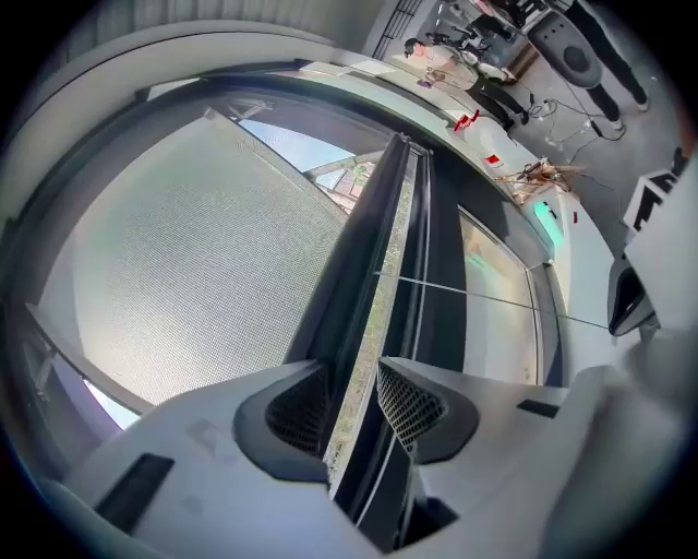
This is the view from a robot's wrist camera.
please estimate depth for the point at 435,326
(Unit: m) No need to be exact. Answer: 0.15
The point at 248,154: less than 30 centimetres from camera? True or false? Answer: false
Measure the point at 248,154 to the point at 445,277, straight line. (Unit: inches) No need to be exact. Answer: 26
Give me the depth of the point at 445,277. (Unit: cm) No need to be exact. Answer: 18
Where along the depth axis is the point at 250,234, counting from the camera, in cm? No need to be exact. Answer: 40
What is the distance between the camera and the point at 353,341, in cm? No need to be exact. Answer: 12
